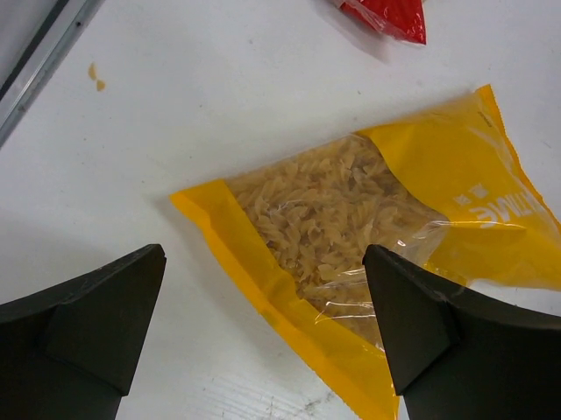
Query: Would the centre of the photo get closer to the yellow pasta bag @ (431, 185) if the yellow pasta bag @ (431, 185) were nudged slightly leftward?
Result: yes
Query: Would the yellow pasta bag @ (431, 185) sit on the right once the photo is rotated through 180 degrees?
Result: no
